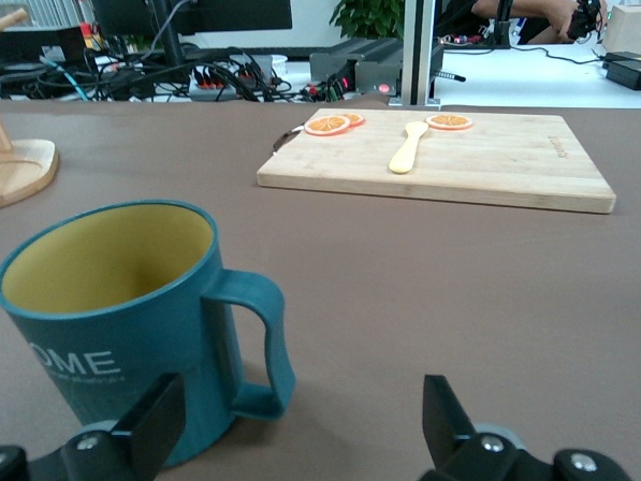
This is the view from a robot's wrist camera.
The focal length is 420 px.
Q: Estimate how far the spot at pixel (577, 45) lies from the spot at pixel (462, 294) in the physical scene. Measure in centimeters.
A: 118.3 cm
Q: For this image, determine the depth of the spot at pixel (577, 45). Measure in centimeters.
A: 111.6 cm
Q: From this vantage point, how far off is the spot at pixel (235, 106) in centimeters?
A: 71.5 cm
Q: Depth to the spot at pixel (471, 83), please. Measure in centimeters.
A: 81.1 cm
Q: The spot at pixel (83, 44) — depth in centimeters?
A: 98.3 cm
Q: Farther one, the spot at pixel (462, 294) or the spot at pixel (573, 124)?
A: The spot at pixel (573, 124)
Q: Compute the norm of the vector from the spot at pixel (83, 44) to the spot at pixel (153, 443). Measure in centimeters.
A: 112.4 cm
